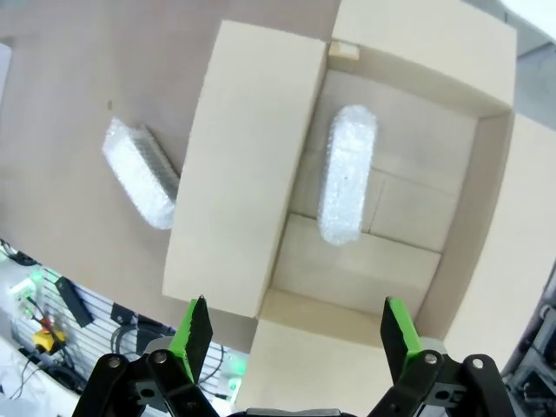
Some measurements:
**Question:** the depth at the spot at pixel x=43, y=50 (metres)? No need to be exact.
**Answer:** About 0.46m

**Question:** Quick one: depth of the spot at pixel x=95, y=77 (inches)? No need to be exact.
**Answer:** About 18in

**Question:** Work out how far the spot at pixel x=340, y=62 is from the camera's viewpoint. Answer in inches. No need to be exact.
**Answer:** About 14in

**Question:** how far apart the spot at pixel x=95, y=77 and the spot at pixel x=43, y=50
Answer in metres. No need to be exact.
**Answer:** About 0.20m

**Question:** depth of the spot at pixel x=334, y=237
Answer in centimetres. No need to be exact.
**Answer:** About 38cm

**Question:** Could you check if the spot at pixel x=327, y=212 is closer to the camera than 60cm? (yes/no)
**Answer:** Yes

